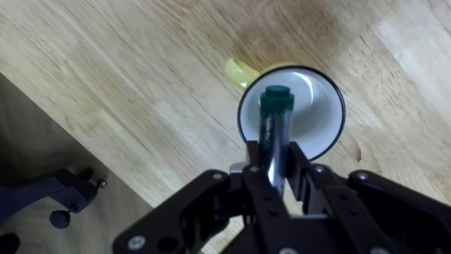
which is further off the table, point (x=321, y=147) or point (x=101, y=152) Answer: Point (x=321, y=147).
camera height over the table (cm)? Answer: 31.5cm.
